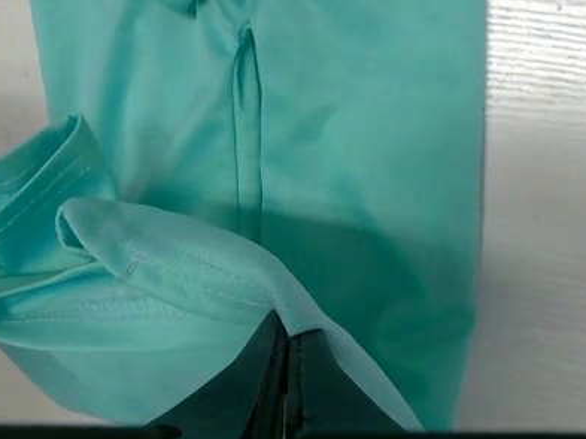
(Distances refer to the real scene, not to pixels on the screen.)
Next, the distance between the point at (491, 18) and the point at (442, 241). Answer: around 9.1 cm
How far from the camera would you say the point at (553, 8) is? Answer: around 22.4 cm
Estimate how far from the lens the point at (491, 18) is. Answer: around 23.3 cm
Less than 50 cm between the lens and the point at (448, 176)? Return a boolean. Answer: true
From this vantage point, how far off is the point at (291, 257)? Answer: around 27.6 cm
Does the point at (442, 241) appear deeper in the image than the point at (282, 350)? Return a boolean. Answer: true
